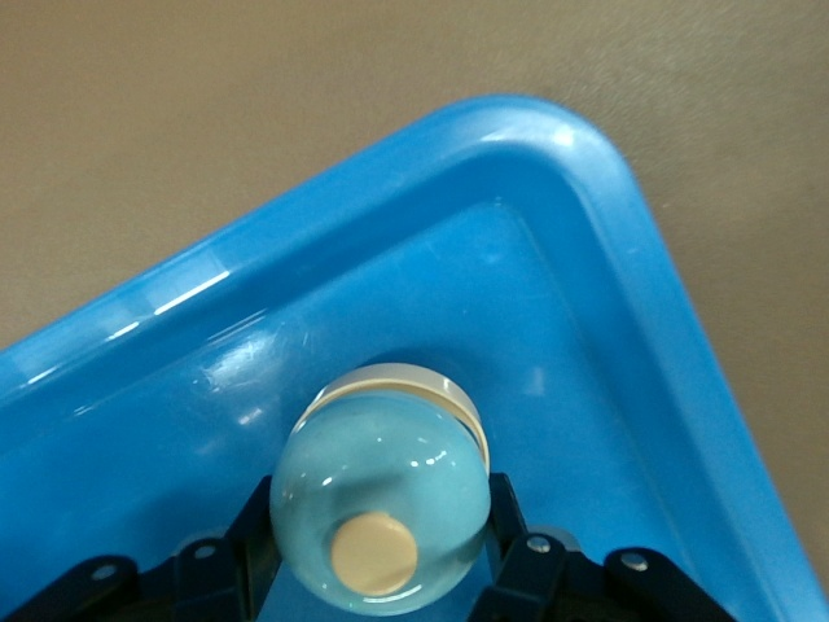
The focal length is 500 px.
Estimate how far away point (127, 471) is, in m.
0.17
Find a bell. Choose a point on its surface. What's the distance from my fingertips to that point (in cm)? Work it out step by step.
Where the fingertips would meet: at (384, 495), depth ~ 16.4 cm
Bell: at (380, 507), depth ~ 11.4 cm
Ahead = object depth - fingertip depth = 11.4 - 16.4 = -5.0 cm
Right of the fingertips ~ 0.2 cm
Down from the fingertips ~ -1.5 cm
Distance = sqrt(ahead**2 + right**2 + down**2) = sqrt((-5.0)**2 + 0.2**2 + (-1.5)**2) = 5.2 cm
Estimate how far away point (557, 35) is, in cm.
14.6
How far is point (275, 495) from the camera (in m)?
0.12
